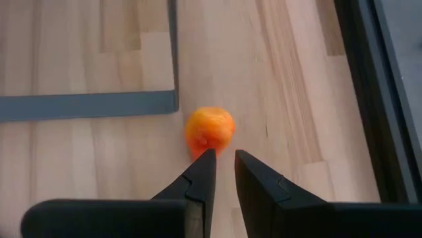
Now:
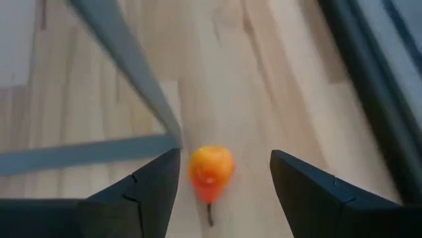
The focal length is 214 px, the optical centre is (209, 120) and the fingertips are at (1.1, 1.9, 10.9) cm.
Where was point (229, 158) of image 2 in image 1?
[230, 121]
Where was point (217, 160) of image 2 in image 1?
[218, 124]
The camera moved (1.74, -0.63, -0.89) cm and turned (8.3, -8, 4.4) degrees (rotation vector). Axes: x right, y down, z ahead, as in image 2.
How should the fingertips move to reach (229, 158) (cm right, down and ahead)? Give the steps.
Same point in image 1: (230, 121)
Lens distortion: small
Without the rotation = (230, 121) rotated by (-8.3, 8, -4.4) degrees = (262, 150)
Disparity in x = 262 - 229 = 33 px
Pixels from centre = 262 - 209 = 53 px
Depth = (focal length * move right - pixels from centre * move ahead) / disparity = (214 * 1.74 - 53 * (-0.89)) / 33 = (372.36 - (-47.17)) / 33 = 419.53 / 33 = 12.7 cm
Right of the camera = (x - centre x) * depth / focal length = (229 - 209) * 12.7 / 214 = 1.2 cm
Down from the camera = (y - centre y) * depth / focal length = (158 - 120) * 12.7 / 214 = 2.3 cm
Offset = (right, down, depth) - fingertips = (1.2, 2.3, 12.7) - (1.1, 1.9, 10.9) = (0.1, 0.4, 1.8) cm
Is that point where the fingertips would close? no
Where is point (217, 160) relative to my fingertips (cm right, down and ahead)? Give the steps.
Same point in image 1: (218, 124)
Lens distortion: small
Without the rotation = (218, 124) rotated by (-8.3, 8, -4.4) degrees = (250, 154)
Disparity in x = 250 - 217 = 33 px
Pixels from centre = 250 - 209 = 41 px
Depth = (focal length * move right - pixels from centre * move ahead) / disparity = (214 * 1.74 - 41 * (-0.89)) / 33 = (372.36 - (-36.49)) / 33 = 408.85 / 33 = 12.4 cm
Right of the camera = (x - centre x) * depth / focal length = (217 - 209) * 12.4 / 214 = 0.5 cm
Down from the camera = (y - centre y) * depth / focal length = (160 - 120) * 12.4 / 214 = 2.3 cm
Offset = (right, down, depth) - fingertips = (0.5, 2.3, 12.4) - (1.1, 1.9, 10.9) = (-0.6, 0.4, 1.5) cm
Is that point where the fingertips would close? maybe
